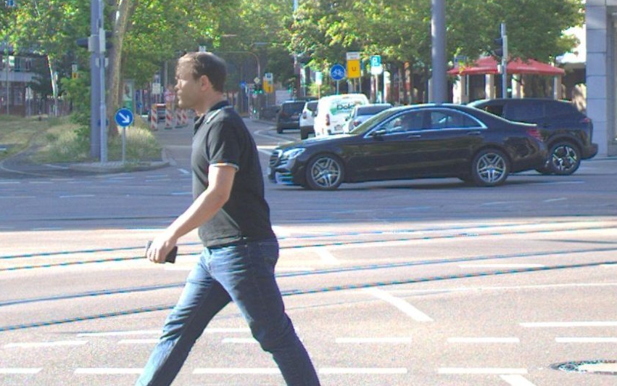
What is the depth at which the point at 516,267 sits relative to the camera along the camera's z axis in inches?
909

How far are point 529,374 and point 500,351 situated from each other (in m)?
1.25

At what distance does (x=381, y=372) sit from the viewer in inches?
564

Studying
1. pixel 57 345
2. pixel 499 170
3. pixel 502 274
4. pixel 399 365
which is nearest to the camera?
pixel 399 365

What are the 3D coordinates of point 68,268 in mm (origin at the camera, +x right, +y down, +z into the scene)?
(-2259, 708, 23450)

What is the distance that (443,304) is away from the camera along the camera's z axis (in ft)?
61.4

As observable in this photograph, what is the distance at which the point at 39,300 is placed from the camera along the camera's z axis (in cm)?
2006

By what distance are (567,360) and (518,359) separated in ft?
0.97

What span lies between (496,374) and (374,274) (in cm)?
810

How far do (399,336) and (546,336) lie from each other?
97 cm

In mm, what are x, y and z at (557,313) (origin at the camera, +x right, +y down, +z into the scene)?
(1803, 868, 18045)

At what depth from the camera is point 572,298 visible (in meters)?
19.2

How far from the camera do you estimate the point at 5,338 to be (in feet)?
55.3

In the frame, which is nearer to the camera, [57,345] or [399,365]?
[399,365]

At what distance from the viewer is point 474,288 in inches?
812

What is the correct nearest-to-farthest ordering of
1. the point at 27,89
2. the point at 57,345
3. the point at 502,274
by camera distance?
the point at 57,345 < the point at 502,274 < the point at 27,89

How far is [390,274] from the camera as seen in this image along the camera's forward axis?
2227 cm

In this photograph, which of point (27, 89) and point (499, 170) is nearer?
point (499, 170)

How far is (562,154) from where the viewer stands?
45117 millimetres

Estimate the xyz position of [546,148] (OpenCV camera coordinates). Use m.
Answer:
(4.34, -0.81, 45.21)

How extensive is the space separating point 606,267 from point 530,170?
2189cm

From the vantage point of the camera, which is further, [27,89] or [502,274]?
[27,89]

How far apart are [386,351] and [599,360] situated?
138cm
